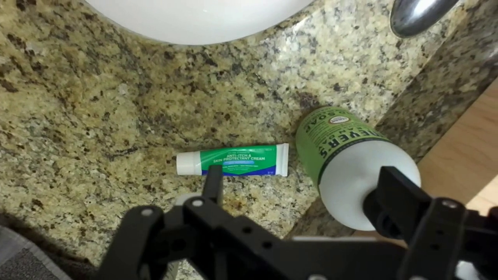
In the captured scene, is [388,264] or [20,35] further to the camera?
[20,35]

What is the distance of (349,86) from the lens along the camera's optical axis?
0.284 meters

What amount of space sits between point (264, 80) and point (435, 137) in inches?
5.99

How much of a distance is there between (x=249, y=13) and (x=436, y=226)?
0.759 ft

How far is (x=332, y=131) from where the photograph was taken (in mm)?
222

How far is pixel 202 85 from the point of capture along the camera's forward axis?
277mm

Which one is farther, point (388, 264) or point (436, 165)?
point (436, 165)

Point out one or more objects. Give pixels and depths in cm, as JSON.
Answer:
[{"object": "green-and-white tube", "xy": [240, 160], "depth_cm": 29.5}]

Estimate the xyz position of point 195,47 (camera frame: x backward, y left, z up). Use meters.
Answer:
(-0.264, 0.049, 0.087)

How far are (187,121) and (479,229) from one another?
0.789ft

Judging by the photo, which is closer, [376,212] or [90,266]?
[376,212]

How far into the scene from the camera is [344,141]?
0.660 ft

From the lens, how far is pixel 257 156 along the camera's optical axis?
0.295 metres

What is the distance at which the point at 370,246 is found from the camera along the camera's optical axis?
93mm

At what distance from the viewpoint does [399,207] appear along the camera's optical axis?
5.49 inches

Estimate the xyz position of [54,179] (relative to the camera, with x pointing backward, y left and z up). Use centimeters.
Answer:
(-30.9, 20.9, -4.1)

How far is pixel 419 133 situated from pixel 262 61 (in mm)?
152

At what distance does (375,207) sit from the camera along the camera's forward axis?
0.535 feet
